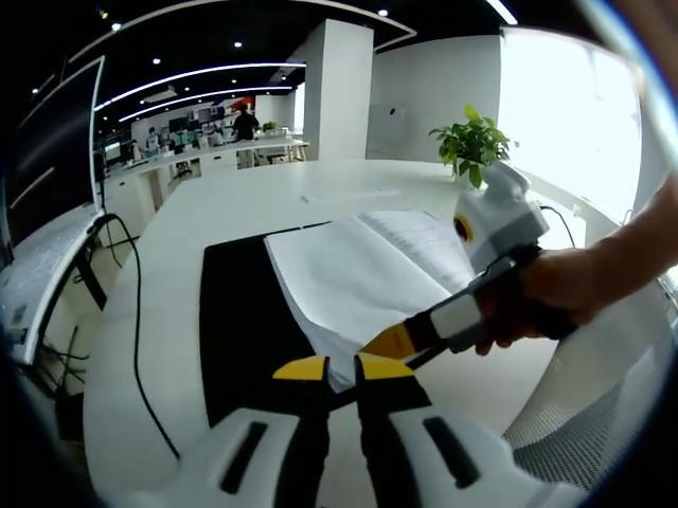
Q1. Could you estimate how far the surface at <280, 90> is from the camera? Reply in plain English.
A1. The surface at <280, 90> appears at a camera distance of 522.5 centimeters.

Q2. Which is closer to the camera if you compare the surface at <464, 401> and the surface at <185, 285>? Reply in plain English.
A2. From the camera's viewpoint, the closer of the surface at <464, 401> and the surface at <185, 285> is the surface at <464, 401>.

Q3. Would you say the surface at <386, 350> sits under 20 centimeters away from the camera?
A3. Yes

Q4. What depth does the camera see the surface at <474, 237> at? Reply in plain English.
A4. Measured from the camera, the surface at <474, 237> is 15.3 centimeters away.

